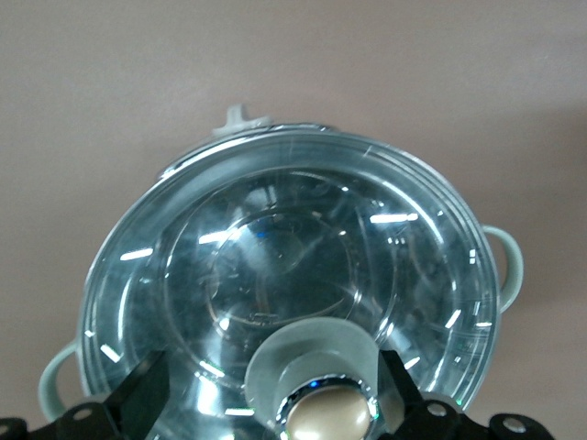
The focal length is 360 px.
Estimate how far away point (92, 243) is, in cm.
31.1
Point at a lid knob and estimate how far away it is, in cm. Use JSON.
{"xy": [321, 408], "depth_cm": 14.4}
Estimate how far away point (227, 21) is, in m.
0.286
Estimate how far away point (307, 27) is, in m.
0.295
